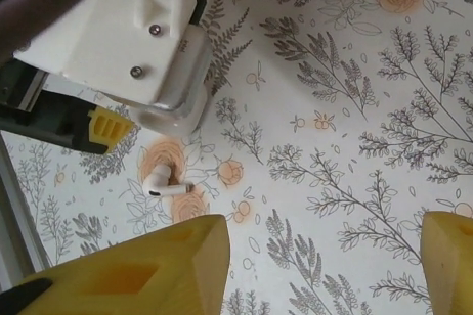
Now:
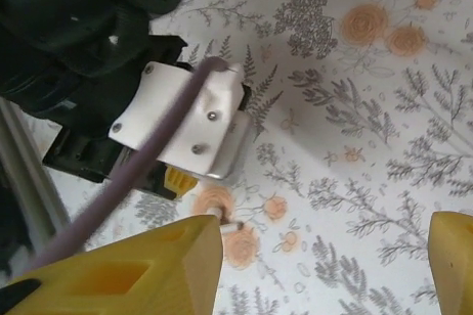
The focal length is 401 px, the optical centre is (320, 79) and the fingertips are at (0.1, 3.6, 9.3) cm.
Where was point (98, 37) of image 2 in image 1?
out of view
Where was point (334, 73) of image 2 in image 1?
[312, 24]
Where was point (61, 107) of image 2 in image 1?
out of view
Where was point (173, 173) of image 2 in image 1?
[101, 122]
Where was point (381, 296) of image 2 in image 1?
[336, 284]
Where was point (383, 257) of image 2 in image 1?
[343, 241]
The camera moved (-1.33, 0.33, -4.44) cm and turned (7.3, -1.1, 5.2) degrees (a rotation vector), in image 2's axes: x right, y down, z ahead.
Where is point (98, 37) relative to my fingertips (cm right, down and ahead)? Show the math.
In image 1: out of view, so can't triangulate
Estimated depth ~ 16.1 cm
Right of the camera = (x - centre x) * depth / focal length = (98 - 320) * 16.1 / 401 = -8.9 cm
Down from the camera = (y - centre y) * depth / focal length = (37 - 79) * 16.1 / 401 = -1.7 cm
From the fingertips = (right, down, depth) - fingertips = (-8.9, -1.7, 16.1) - (0.1, 3.6, 9.3) = (-9.0, -5.3, 6.8) cm
Between the fingers? no
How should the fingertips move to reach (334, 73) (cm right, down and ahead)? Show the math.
In image 1: (312, 24)
Lens distortion: small
Without the rotation = (312, 24) rotated by (-7.3, 1.1, -5.2) degrees = (317, 76)
Disparity in x = 317 - 334 = -17 px
Pixels from centre = 317 - 320 = -3 px
Depth = (focal length * move right - pixels from centre * move ahead) / disparity = (401 * (-1.33) - (-3) * (-4.44)) / (-17) = (-533.33 - 13.32) / (-17) = -546.65 / (-17) = 32.2 cm
Right of the camera = (x - centre x) * depth / focal length = (334 - 320) * 32.2 / 401 = 1.1 cm
Down from the camera = (y - centre y) * depth / focal length = (73 - 79) * 32.2 / 401 = -0.5 cm
From the fingertips = (right, down, depth) - fingertips = (1.1, -0.5, 32.2) - (0.1, 3.6, 9.3) = (1.0, -4.1, 22.9) cm
Between the fingers? no
